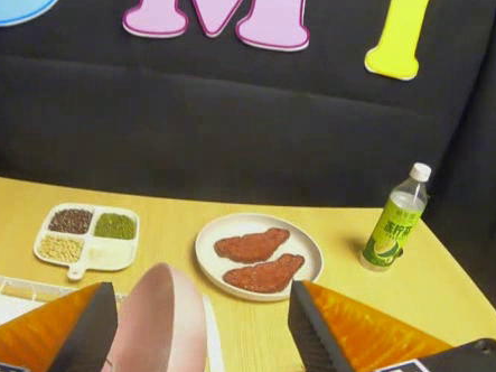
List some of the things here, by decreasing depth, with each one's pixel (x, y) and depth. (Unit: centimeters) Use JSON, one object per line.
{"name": "steak", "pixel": [259, 247], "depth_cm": 54.3}
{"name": "white plate", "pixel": [213, 266], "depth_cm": 50.3}
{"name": "white divided tray", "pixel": [96, 252], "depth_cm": 48.7}
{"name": "steak", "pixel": [270, 277], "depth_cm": 48.0}
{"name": "green plastic bottle", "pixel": [404, 206], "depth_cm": 48.0}

